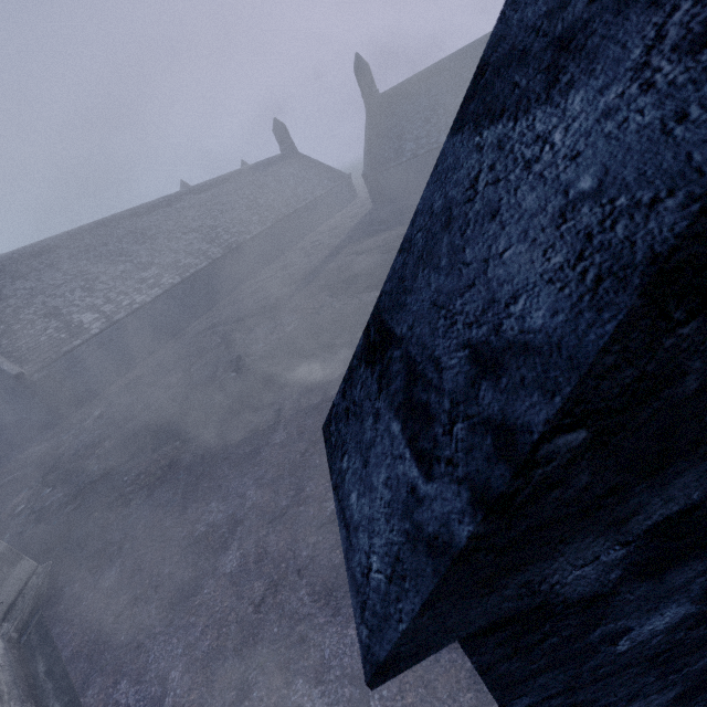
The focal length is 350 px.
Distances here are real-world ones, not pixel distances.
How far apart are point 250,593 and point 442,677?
350cm

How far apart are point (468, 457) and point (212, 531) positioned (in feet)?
29.1

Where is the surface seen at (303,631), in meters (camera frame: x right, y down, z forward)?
(-0.76, 4.20, 5.34)

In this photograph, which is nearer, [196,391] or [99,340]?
[196,391]

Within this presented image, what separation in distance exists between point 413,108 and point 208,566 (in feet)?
130

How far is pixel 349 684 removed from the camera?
4.58m

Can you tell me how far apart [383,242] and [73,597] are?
21274 millimetres

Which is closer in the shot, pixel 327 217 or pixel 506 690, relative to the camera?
pixel 506 690

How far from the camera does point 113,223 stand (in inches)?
1121

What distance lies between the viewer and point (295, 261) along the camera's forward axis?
2992cm

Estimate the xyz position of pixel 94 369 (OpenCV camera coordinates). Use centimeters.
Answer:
(-1541, 95, 2103)

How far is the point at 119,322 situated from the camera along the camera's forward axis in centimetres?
2253

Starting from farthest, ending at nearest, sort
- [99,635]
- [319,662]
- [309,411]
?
[309,411], [99,635], [319,662]

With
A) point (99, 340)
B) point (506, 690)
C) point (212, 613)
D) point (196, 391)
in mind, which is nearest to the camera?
point (506, 690)

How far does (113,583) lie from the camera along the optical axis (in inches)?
305

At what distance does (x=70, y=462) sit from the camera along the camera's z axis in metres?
14.2

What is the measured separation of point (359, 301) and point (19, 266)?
23070mm

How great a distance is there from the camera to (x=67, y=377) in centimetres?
1991

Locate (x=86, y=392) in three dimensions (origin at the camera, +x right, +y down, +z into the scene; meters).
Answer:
(-15.53, 2.28, 20.58)

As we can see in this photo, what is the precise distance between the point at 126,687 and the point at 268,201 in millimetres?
39252

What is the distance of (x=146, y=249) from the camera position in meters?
27.3

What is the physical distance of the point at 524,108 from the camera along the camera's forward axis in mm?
594
